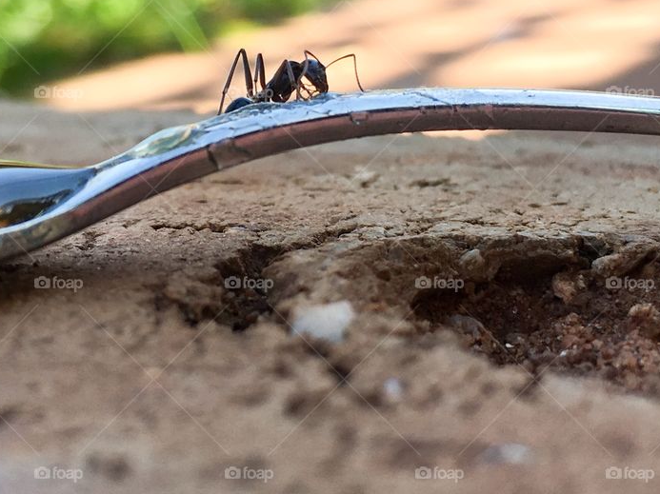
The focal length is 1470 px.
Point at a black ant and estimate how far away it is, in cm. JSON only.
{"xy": [281, 80], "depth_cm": 12.5}
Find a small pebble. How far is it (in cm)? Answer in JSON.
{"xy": [324, 321], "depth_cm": 10.0}
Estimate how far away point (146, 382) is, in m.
0.096
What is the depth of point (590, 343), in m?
0.102
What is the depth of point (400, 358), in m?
0.097
